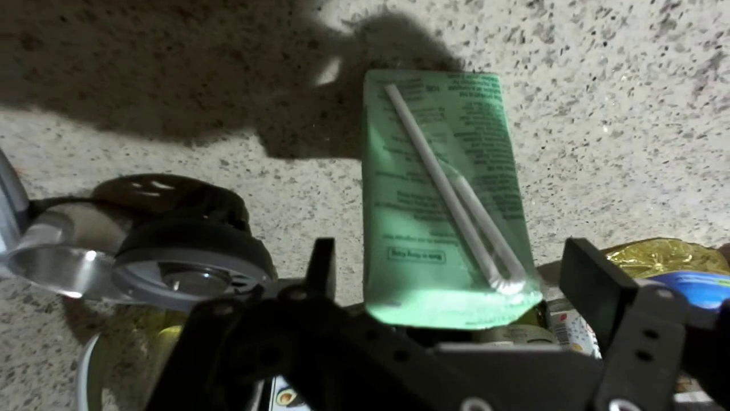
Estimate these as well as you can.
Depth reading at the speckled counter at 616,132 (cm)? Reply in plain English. 22.6 cm or so.
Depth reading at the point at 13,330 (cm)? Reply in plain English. It's roughly 34.3 cm from the lens.
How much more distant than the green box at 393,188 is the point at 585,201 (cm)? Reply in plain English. Just about 13.0 cm.
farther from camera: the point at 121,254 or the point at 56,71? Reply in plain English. The more distant is the point at 121,254.
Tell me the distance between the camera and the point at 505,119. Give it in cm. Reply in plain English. Around 17.6 cm.
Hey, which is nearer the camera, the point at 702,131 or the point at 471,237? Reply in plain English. The point at 471,237, by the look of it.
